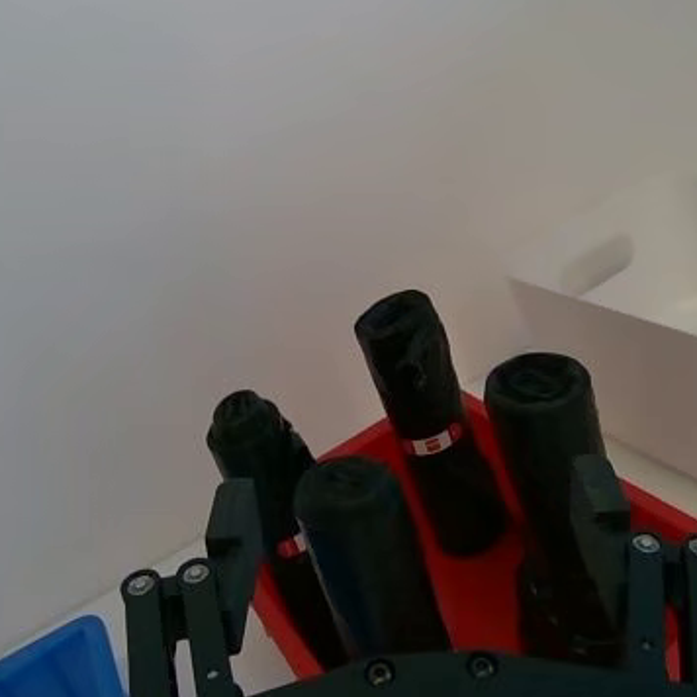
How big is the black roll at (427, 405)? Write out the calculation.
True span ~ 15.6 cm
Endpoints: (387, 298), (482, 549)
Apparent span = sqrt((482 - 387)**2 + (549 - 298)**2) = 268 px
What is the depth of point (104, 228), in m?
0.475
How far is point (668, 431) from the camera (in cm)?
44.8
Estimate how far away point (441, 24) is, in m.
0.565
